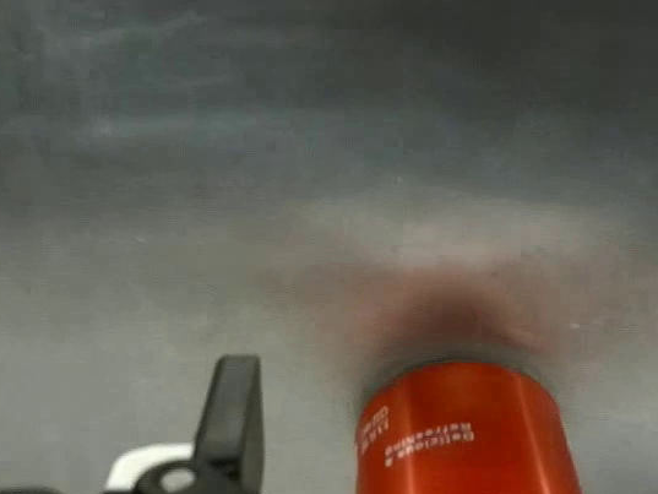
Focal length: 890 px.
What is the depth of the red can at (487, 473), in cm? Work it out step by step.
Actual size ≈ 5.3 cm
Endpoints: (356, 488), (574, 464)
Size in the image = √((574 − 356)² + (488 − 464)²) = 219 px
Depth = focal length × actual size ÷ size in the image = 890 × 5.3 ÷ 219 = 21.5 cm
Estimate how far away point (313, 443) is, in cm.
25.3
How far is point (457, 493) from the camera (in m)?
0.194
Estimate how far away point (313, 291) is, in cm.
22.5
